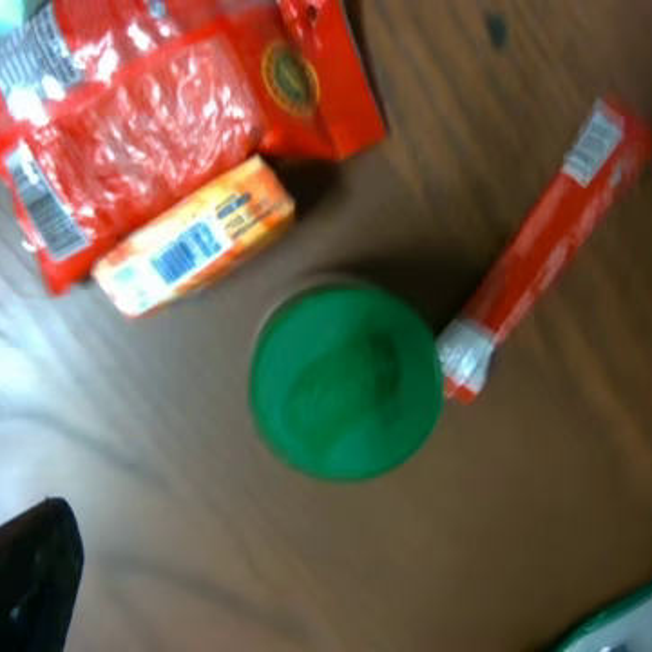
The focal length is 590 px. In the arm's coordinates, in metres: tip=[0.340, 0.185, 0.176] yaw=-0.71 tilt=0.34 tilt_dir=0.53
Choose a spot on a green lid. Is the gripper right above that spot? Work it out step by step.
Green lid: at (346, 368)
Going straight down, the gripper lands at: (323, 403)
Error right in the image ≈ 0.007 m
Error up in the image ≈ 0.012 m
Image right, in the arm's axes = (cos(yaw), sin(yaw)) = (cos(-0.71), sin(-0.71)) = (0.758, -0.652)
Image up, in the arm's axes = (-sin(yaw), cos(yaw)) = (0.652, 0.758)
Move = error right · image right + error up · image up = 0.007 · (0.758, -0.652) + 0.012 · (0.652, 0.758) = (0.013, 0.005) m
Goal = tip + move = (0.340, 0.185) + (0.013, 0.005) = (0.353, 0.190) m
Length of the move = √(0.013² + 0.005²) = 0.014 m
Lined up (within 0.02 m)? 0.014 < 0.02, so yes
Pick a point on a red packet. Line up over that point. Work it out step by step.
Red packet: at (607, 156)
Going straight down, the gripper lands at: (323, 403)
Error right in the image ≈ 0.136 m
Error up in the image ≈ 0.093 m
Image right, in the arm's axes = (cos(yaw), sin(yaw)) = (cos(-0.71), sin(-0.71)) = (0.758, -0.652)
Image up, in the arm's axes = (-sin(yaw), cos(yaw)) = (0.652, 0.758)
Move = error right · image right + error up · image up = 0.136 · (0.758, -0.652) + 0.093 · (0.652, 0.758) = (0.164, -0.018) m
Goal = tip + move = (0.340, 0.185) + (0.164, -0.018) = (0.504, 0.167) m
Length of the move = √(0.164² + (-0.018)²) = 0.165 m
Lined up before the move (within 0.02 m)? 0.165 ≥ 0.02, so no
